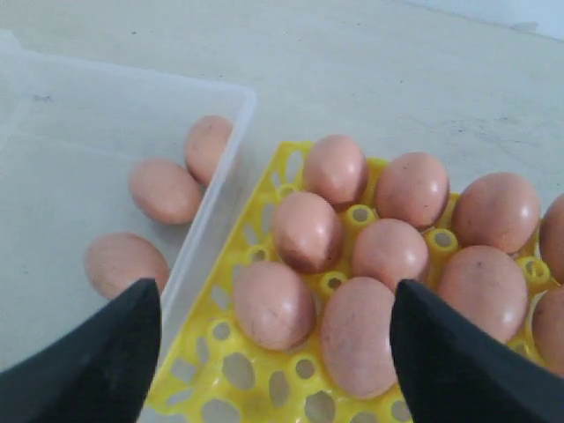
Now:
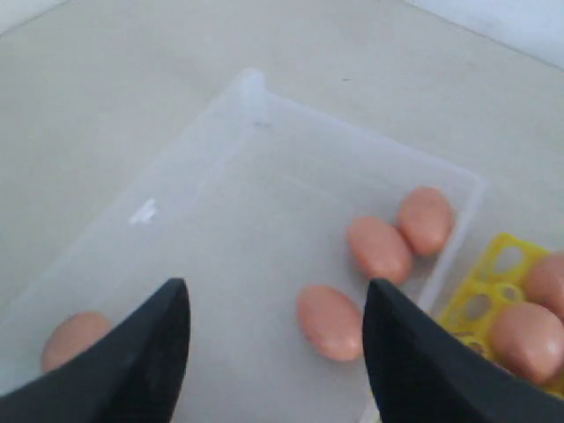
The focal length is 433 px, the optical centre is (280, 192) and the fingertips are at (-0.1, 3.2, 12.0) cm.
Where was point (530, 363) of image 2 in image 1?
[304, 250]
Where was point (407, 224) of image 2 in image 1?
[189, 157]
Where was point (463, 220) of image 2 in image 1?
[234, 136]
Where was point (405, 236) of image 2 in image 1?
[190, 170]
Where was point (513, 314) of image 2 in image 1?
[282, 208]
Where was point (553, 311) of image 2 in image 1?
[322, 195]
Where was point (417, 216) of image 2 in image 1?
[195, 146]
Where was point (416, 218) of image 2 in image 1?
[195, 149]
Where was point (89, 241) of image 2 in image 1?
out of view
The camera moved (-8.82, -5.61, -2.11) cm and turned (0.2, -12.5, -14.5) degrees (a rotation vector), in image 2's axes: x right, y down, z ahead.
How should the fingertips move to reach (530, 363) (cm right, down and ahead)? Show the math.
In image 1: (304, 250)
Lens distortion: small
Corrected for the turn = (304, 250) rotated by (-0.2, 12.5, 14.5) degrees = (384, 270)
Disparity in x = 384 - 530 = -146 px
Pixels from centre = 384 - 280 = 104 px
Depth = (focal length * move right - pixels from centre * move ahead) / disparity = (433 * (-8.82) - 104 * (-2.11)) / (-146) = (-3819.06 - (-219.44)) / (-146) = -3599.62 / (-146) = 24.7 cm
Right of the camera: about 14.1 cm
Down from the camera: about 9.6 cm
From the fingertips = (right, down, depth) - fingertips = (14.1, 9.6, 24.7) - (-0.1, 3.2, 12.0) = (14.2, 6.4, 12.7) cm
Would the fingertips close on that exact spot? no
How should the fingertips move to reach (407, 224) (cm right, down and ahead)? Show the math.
In image 1: (189, 157)
Lens distortion: small
Corrected for the turn = (189, 157) rotated by (-0.2, 12.5, 14.5) degrees = (295, 150)
Disparity in x = 295 - 407 = -112 px
Pixels from centre = 295 - 280 = 15 px
Depth = (focal length * move right - pixels from centre * move ahead) / disparity = (433 * (-8.82) - 15 * (-2.11)) / (-112) = (-3819.06 - (-31.65)) / (-112) = -3787.41 / (-112) = 33.8 cm
Right of the camera = (x - centre x) * depth / focal length = (407 - 280) * 33.8 / 433 = 9.9 cm
Down from the camera = (y - centre y) * depth / focal length = (224 - 192) * 33.8 / 433 = 2.5 cm
From the fingertips = (right, down, depth) - fingertips = (9.9, 2.5, 33.8) - (-0.1, 3.2, 12.0) = (10.0, -0.7, 21.8) cm
Would the fingertips close on that exact spot? no
